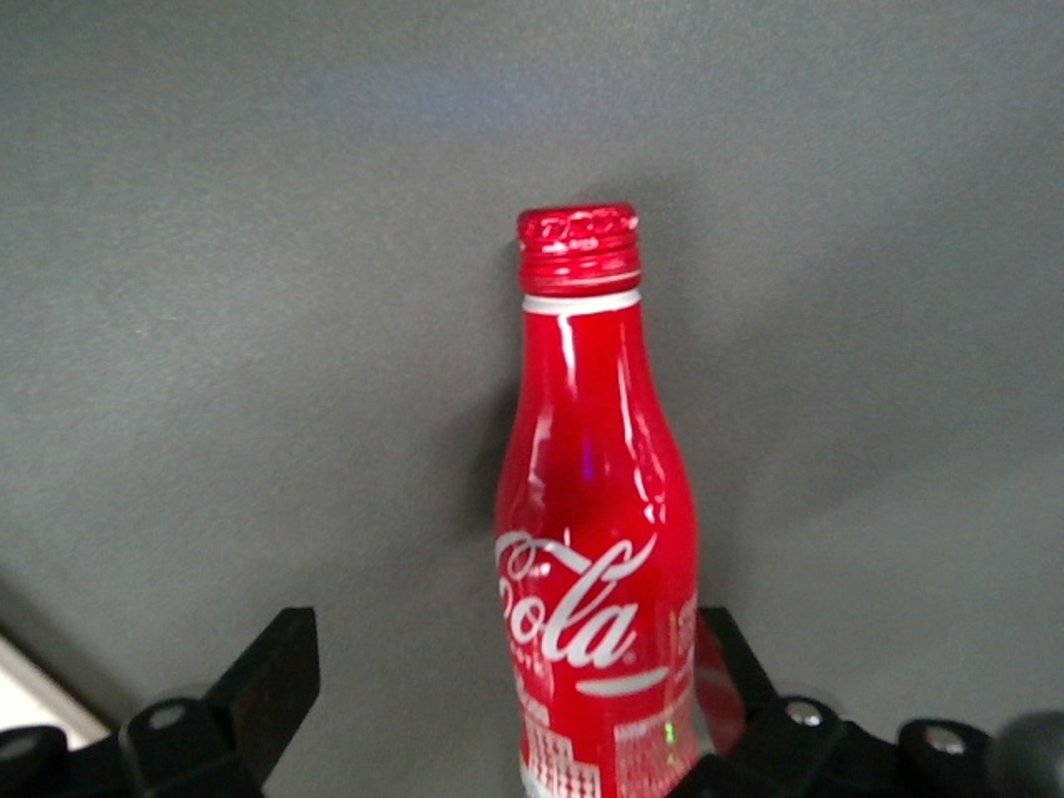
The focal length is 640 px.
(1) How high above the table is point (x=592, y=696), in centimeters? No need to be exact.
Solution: It's 5 centimeters up.
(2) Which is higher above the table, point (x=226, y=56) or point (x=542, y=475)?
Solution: Point (x=542, y=475) is higher.
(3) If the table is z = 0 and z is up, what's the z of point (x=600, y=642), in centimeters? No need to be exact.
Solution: Its height is 5 centimeters.
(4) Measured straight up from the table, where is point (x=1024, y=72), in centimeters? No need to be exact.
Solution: Its height is 0 centimeters.
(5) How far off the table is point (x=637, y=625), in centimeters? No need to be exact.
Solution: It's 5 centimeters up.
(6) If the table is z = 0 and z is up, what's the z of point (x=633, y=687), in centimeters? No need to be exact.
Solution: It's 5 centimeters up.
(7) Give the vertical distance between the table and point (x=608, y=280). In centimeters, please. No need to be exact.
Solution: It's 4 centimeters up.
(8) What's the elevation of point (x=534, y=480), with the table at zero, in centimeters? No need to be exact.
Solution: It's 4 centimeters up.
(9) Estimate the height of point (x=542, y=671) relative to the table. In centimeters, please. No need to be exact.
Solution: It's 5 centimeters up.
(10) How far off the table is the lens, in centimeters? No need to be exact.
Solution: The camera is at 17 centimeters.
